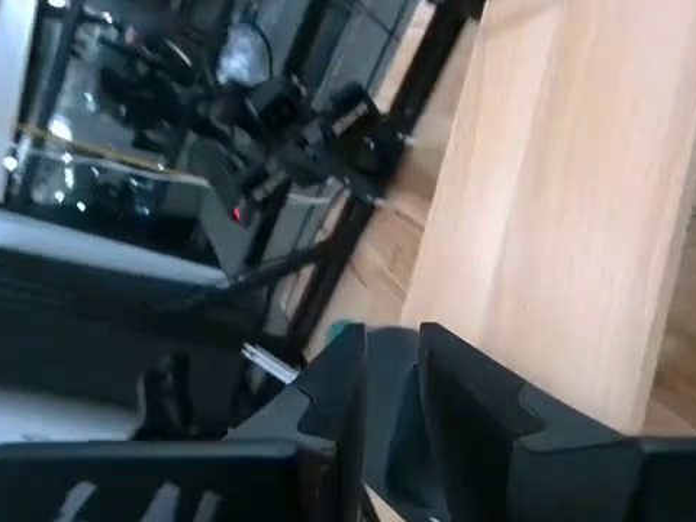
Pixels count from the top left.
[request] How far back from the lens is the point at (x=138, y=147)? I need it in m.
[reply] The depth is 3.553 m.
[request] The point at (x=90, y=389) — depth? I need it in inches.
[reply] Its depth is about 114.0 in.
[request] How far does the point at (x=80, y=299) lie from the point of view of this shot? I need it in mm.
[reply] It's roughly 685 mm from the lens.
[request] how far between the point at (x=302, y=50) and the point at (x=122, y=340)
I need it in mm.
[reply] Close to 725 mm.
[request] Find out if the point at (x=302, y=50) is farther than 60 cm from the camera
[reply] yes
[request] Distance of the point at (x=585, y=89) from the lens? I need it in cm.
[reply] I'd say 29.6 cm.
